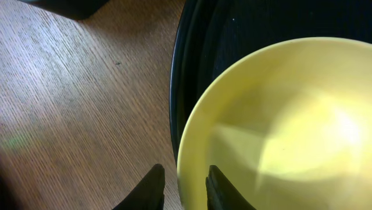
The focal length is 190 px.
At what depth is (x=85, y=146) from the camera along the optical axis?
0.504 ft

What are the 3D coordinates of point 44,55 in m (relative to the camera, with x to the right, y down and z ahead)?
(-0.121, -0.042, 0.161)

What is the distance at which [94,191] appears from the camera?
152 millimetres

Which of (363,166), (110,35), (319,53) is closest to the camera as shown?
(319,53)

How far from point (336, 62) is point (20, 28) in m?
0.233

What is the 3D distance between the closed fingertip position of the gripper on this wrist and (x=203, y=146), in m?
0.021

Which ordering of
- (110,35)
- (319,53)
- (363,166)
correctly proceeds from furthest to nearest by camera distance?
(110,35) > (363,166) > (319,53)

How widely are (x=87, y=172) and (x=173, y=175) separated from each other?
0.072 meters

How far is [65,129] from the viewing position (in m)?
0.157

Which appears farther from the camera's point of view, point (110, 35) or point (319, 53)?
point (110, 35)

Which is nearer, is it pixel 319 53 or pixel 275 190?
pixel 319 53

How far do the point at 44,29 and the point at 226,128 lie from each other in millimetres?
173

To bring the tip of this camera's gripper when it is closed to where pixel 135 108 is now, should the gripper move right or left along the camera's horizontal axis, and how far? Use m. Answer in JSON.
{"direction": "left", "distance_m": 0.038}

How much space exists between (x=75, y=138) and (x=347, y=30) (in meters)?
0.217

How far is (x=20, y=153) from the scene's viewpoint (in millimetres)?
163

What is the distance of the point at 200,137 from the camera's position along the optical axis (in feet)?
0.343

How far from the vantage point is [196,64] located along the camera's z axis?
132 mm

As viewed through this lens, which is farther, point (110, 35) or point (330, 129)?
point (110, 35)

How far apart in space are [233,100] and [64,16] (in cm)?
13.5

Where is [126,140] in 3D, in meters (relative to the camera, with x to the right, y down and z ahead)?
(-0.045, 0.029, 0.149)

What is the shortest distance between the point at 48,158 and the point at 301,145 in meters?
0.194

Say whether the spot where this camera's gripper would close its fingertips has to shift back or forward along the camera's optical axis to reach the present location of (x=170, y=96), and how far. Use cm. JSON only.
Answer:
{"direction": "forward", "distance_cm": 3.1}

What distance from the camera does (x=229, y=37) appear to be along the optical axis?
135 mm

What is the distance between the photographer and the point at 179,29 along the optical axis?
0.408ft

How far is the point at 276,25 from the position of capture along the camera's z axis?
0.132 m

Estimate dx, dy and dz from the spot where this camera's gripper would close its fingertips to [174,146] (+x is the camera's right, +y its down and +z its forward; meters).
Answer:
(-0.006, -0.007, 0.030)

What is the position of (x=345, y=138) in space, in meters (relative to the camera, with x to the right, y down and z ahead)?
(0.095, 0.020, 0.109)
